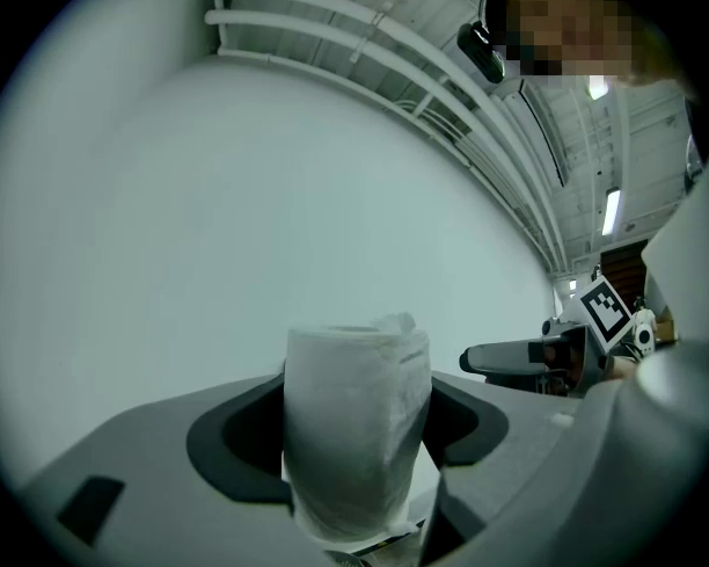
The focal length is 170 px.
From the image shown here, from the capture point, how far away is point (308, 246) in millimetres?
508

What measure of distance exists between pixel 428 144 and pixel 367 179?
84.7 centimetres

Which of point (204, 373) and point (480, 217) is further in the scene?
point (480, 217)

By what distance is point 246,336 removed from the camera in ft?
1.277

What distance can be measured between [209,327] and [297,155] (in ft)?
2.064

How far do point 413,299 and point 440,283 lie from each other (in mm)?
203

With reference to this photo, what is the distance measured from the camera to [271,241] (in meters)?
0.460

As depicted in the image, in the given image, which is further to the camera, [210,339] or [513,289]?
[513,289]

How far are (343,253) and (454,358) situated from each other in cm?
69.0

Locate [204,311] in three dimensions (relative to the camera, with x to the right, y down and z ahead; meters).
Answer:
(-0.370, 0.070, 0.352)

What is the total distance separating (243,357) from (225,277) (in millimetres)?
208

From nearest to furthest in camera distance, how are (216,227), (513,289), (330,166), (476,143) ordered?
(216,227)
(330,166)
(476,143)
(513,289)

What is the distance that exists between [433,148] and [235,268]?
148.6 centimetres

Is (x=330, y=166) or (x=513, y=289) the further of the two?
(x=513, y=289)

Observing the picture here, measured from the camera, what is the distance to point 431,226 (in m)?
0.804

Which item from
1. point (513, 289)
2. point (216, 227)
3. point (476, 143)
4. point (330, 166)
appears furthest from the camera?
point (513, 289)

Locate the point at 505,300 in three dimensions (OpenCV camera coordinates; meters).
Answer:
(1.174, 0.138, 1.111)

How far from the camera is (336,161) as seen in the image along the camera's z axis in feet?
2.032

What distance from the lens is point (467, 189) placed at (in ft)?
3.798

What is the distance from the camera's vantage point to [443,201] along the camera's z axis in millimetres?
921

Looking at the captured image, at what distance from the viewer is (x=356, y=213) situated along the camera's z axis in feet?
2.003

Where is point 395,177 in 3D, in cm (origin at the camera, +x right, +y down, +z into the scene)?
(19.9, -51.2, 76.1)

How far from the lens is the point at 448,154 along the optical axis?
1.156 m
